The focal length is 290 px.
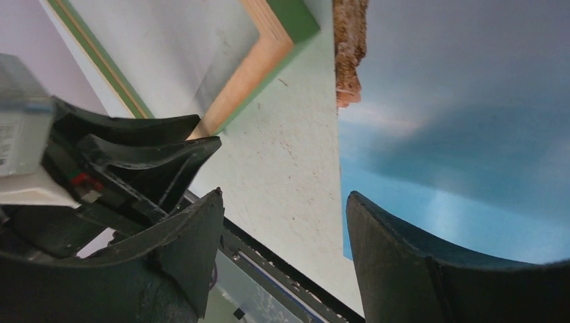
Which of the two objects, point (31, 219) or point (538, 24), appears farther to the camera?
point (31, 219)

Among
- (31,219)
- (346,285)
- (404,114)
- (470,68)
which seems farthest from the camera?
(346,285)

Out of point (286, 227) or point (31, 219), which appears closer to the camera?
point (31, 219)

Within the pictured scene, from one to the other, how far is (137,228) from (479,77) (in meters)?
0.221

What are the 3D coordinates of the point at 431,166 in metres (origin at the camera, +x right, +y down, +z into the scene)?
(0.066, 0.002, 0.132)

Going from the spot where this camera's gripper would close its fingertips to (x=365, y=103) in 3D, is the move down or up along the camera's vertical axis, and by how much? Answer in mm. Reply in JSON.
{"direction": "up", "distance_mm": 44}

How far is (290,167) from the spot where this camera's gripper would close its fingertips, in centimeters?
7.8

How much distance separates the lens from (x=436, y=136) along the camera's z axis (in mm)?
122

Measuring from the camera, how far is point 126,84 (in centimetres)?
38.8

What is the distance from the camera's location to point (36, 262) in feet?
0.136

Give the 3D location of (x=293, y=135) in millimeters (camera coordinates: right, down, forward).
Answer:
(4, -18, 200)

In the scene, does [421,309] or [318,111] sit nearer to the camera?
[421,309]

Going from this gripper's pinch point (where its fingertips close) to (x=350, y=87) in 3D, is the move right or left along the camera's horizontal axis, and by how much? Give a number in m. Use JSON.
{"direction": "right", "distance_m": 0.031}

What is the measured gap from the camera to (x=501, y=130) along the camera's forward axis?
10.4cm

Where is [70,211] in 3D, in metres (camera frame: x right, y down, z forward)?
(-0.132, 0.030, 0.174)

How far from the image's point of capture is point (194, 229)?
0.101 meters

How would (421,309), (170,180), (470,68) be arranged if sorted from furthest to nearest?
(170,180) → (470,68) → (421,309)

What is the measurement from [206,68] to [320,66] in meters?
0.116

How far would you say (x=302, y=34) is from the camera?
0.437ft

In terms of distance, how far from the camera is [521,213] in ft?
0.383

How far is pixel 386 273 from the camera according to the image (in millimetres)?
91

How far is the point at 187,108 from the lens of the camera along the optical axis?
0.299 metres

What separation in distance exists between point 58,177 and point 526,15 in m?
0.213

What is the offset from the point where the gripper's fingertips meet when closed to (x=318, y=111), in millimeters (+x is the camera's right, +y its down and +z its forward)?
(20, -46, 20)

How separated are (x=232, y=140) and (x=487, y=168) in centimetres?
20.6

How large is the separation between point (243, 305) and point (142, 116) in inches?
23.61

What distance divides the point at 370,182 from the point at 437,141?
48mm
